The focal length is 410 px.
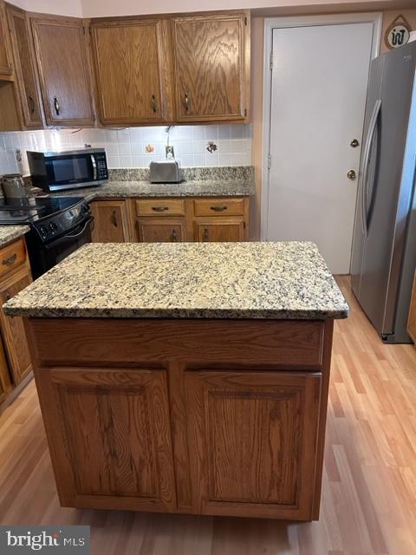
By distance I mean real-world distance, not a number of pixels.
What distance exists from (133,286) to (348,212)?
285 cm

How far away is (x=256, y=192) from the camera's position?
3662 mm

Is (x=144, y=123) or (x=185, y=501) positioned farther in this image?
(x=144, y=123)

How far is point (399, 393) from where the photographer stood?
217 cm

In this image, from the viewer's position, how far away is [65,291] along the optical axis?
4.08 ft

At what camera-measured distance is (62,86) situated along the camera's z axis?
309cm

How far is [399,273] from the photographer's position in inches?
96.9

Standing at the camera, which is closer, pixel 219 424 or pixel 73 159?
pixel 219 424

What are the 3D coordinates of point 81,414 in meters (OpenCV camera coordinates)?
(-0.41, 0.44, 1.30)

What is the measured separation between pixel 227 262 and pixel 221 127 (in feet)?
7.83

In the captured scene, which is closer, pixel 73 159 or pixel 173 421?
pixel 173 421

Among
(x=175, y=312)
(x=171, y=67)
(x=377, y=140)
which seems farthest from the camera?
(x=171, y=67)

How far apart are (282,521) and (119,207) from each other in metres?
2.46

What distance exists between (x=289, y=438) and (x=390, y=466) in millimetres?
752

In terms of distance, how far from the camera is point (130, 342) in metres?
1.19

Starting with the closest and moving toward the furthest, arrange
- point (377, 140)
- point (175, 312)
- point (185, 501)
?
point (175, 312)
point (185, 501)
point (377, 140)

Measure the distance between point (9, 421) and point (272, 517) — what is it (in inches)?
54.9

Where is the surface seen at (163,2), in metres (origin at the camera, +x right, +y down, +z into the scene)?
(-0.33, -2.04, 3.02)

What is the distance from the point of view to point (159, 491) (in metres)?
1.38

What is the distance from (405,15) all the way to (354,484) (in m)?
3.32

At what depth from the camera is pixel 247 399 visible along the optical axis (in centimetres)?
122

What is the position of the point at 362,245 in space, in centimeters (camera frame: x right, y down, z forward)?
(114, -23, 302)

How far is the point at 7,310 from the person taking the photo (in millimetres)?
1148
